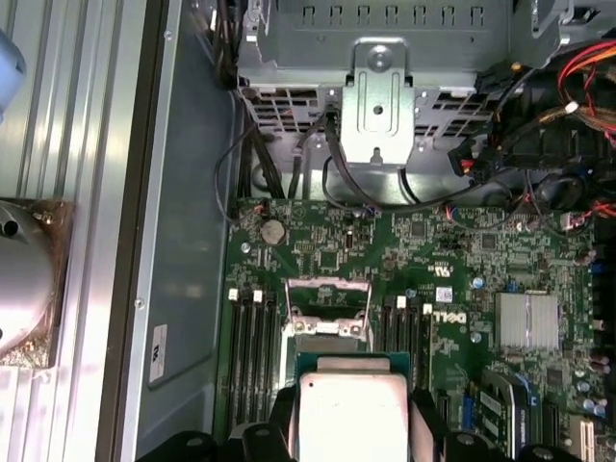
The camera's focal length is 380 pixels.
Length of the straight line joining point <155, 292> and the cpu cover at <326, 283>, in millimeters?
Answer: About 162 millimeters.
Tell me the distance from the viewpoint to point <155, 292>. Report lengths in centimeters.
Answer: About 18.7 centimeters.
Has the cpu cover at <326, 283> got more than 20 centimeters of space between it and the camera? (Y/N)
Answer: Y.
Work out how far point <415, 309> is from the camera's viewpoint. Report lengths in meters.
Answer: About 0.309 meters.
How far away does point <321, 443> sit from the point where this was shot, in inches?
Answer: About 5.7 inches.
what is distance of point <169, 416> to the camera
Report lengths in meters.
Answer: About 0.239 meters.
